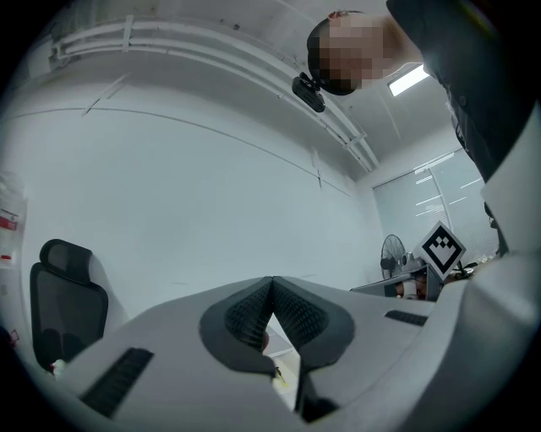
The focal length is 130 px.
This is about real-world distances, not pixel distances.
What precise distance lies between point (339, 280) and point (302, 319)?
1.470m

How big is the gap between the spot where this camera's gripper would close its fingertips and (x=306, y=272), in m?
0.998

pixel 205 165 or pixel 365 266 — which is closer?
pixel 205 165

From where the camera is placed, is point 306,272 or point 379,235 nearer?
point 306,272

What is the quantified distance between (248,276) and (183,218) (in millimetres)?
503

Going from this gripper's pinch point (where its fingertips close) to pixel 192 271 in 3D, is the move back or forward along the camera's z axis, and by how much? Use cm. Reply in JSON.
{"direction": "forward", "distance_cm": 46.3}

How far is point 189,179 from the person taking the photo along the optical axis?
695 millimetres

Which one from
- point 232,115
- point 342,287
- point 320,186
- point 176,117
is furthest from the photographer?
point 320,186

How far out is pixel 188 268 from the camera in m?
0.567

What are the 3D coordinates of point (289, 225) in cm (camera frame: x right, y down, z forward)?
(15.1, 7.9, 102.0)

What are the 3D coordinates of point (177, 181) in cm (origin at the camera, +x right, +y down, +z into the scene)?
(-55.8, -20.4, 64.8)

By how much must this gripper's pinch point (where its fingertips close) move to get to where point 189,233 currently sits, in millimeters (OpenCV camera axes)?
(-448, 41, 512)

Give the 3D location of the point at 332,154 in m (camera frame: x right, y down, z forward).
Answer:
(1.142, -1.135, 2.093)

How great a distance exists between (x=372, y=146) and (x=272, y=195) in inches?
102.94

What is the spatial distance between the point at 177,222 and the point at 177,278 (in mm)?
292

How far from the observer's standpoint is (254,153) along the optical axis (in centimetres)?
104.5

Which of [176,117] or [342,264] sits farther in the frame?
[342,264]

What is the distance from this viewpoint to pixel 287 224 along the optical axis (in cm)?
101.6

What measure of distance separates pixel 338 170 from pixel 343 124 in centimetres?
84.0

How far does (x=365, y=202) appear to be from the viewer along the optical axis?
6.919 feet

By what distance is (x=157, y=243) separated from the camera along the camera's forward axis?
516 mm

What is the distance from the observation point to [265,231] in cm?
88.5

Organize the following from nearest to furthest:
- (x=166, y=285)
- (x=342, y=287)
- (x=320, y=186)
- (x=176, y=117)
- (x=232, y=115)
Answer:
1. (x=166, y=285)
2. (x=176, y=117)
3. (x=232, y=115)
4. (x=342, y=287)
5. (x=320, y=186)

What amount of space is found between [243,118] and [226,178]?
31.62 inches

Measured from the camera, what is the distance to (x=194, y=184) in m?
0.705

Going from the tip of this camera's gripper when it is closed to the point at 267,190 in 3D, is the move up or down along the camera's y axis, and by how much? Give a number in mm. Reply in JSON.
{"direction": "up", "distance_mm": 260}

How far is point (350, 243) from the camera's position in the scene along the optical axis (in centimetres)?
152.0
